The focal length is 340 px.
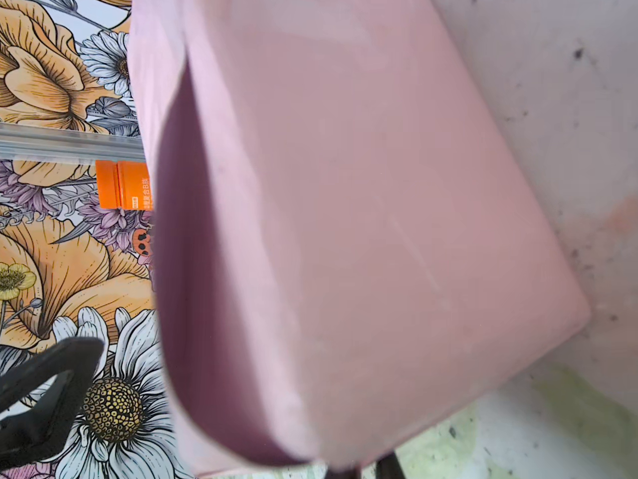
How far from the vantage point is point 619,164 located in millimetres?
70

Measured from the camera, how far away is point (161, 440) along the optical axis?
1.978 feet

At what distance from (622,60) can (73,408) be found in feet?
0.73

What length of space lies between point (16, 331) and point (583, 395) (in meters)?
0.75

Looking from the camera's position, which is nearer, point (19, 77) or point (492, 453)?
point (492, 453)

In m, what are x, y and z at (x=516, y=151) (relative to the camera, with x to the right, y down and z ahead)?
(0.056, -0.023, 0.091)

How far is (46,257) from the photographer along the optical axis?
0.64 metres

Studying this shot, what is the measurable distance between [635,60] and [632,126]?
0.01 meters

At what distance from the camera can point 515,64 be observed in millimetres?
91

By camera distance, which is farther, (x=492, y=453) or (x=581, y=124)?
(x=492, y=453)

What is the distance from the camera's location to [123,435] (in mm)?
588

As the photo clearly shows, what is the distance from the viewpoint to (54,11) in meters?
0.50

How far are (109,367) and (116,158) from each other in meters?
0.37

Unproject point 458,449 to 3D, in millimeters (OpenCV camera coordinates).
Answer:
(51, 71, 111)

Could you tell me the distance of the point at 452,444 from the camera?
0.11m

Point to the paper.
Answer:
(358,190)

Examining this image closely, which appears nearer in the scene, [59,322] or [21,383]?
[21,383]

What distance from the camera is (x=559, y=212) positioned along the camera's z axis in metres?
0.08
